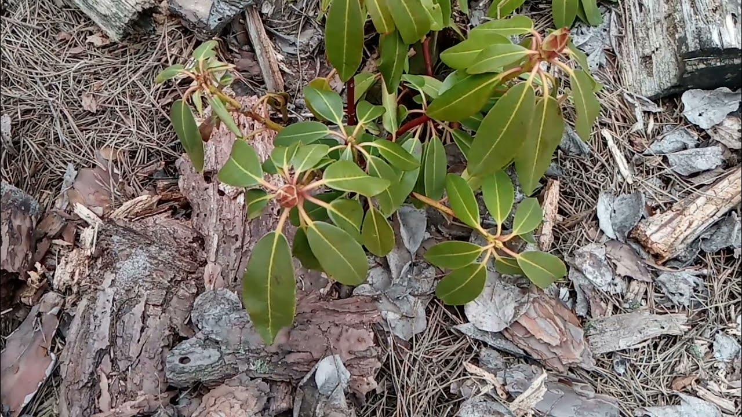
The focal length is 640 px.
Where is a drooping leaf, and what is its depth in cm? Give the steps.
Position in the image: (270, 286)
Edge pixels: (269, 344), (272, 231)
Apparent size = sqrt((272 - 269)^2 + (344 - 231)^2) = 113 px
True size ≈ 9.4 cm
Depth = focal length * true size / apparent size = 640 * 9.4 / 113 = 53.2 cm
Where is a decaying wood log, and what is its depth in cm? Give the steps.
Position in the image: (290, 348)
Edge pixels: (170, 351), (373, 336)
Apparent size = sqrt((373 - 170)^2 + (351 - 336)^2) = 204 px
True size ≈ 20.9 cm
Depth = focal length * true size / apparent size = 640 * 20.9 / 204 = 65.6 cm
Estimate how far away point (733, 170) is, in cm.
78.1
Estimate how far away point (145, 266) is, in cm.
70.2
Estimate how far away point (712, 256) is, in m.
0.78
